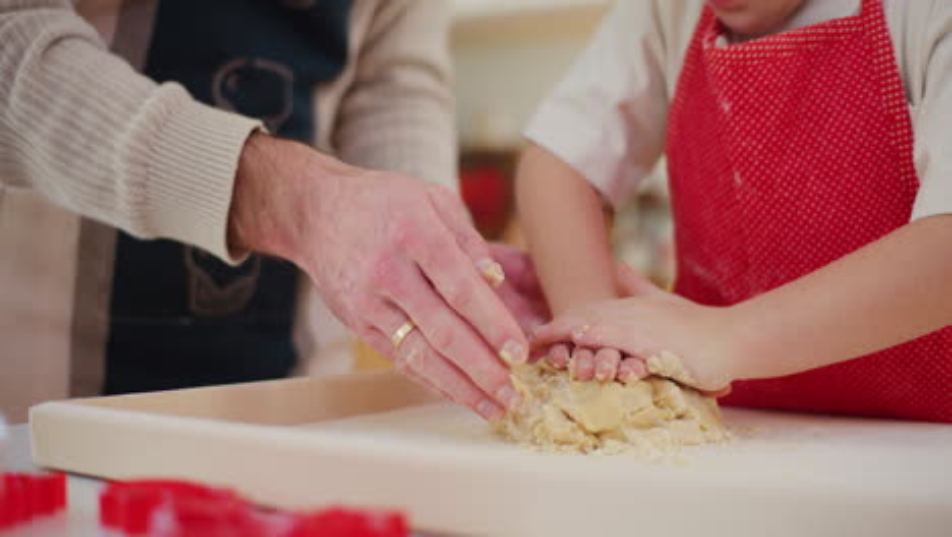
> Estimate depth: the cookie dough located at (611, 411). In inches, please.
Maybe 34.3 inches.
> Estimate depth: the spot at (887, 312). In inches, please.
Maybe 34.3 inches.
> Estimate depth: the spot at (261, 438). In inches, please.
Maybe 29.5 inches.
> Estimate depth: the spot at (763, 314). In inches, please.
Maybe 34.9 inches.
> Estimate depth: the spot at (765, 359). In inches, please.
Maybe 34.9 inches.
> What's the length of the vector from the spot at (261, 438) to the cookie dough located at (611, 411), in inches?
About 9.5 inches, straight-line.
